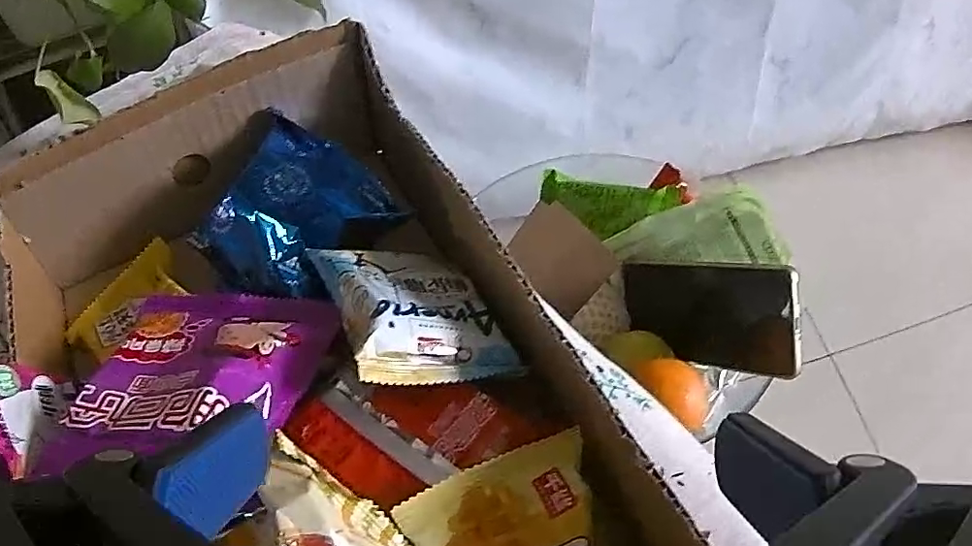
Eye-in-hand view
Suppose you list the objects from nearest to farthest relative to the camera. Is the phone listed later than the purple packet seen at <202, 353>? yes
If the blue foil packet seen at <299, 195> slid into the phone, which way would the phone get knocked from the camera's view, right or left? right
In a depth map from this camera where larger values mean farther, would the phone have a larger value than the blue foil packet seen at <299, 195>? yes
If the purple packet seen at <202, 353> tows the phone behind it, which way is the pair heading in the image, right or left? left
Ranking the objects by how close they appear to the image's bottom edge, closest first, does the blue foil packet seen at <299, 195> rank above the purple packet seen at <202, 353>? no
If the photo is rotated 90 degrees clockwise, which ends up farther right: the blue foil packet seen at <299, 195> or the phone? the blue foil packet
